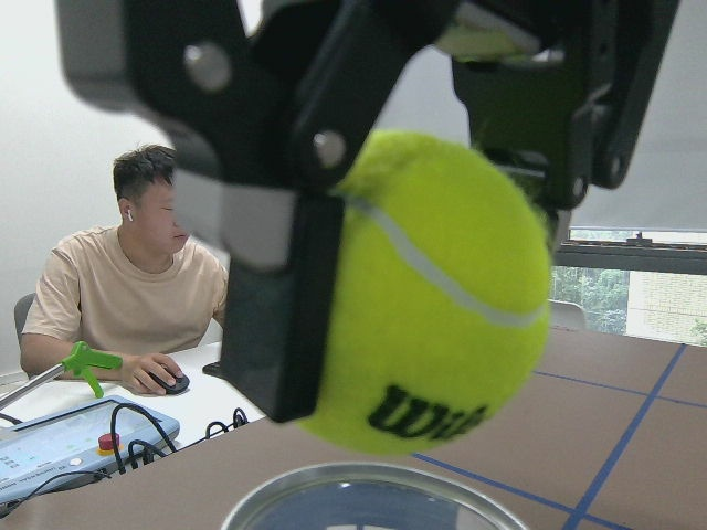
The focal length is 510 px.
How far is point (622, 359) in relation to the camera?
99.0 cm

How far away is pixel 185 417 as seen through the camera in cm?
93.2

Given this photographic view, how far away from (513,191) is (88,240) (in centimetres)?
135.2

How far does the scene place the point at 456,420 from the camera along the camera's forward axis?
0.094m

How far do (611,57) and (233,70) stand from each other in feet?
0.289

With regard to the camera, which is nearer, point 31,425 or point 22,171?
point 31,425

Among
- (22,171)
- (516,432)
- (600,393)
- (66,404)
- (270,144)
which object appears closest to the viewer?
(270,144)

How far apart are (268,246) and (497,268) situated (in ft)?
0.129

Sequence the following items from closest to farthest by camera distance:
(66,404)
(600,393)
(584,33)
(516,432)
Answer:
(584,33) → (516,432) → (600,393) → (66,404)

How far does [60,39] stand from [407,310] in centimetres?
6.0

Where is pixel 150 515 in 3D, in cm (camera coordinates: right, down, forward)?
(-18.9, 23.2, 47.8)

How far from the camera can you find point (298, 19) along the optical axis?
66mm

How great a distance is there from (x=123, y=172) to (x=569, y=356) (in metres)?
1.023

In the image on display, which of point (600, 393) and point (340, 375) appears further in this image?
point (600, 393)

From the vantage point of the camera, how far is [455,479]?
0.545 meters

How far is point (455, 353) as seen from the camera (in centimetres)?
8.7

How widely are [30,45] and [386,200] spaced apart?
2389 mm

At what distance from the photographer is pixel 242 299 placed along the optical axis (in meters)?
0.084

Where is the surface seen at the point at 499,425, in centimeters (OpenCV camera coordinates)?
(19.5, 21.1, 68.2)

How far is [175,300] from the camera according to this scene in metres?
1.357

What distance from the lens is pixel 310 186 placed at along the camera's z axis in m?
0.071

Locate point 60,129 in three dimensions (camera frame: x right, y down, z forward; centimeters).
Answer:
(-117.1, -55.0, 204.2)

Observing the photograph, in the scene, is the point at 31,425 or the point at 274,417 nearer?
the point at 274,417
